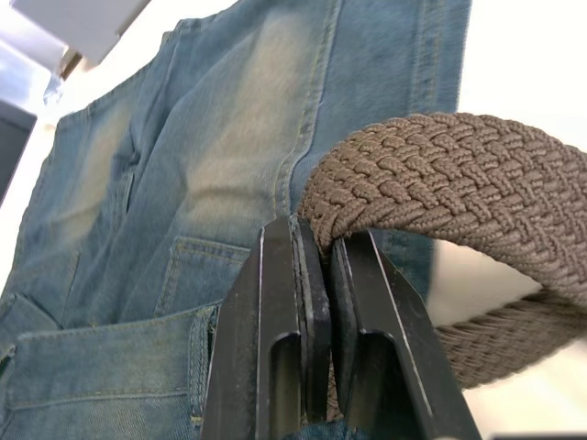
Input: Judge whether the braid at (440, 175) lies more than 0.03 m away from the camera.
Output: Yes.
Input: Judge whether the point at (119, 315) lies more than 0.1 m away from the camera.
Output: Yes.
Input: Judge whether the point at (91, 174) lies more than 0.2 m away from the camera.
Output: Yes.
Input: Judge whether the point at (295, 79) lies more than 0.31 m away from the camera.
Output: No.
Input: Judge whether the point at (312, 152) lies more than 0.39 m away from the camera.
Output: No.
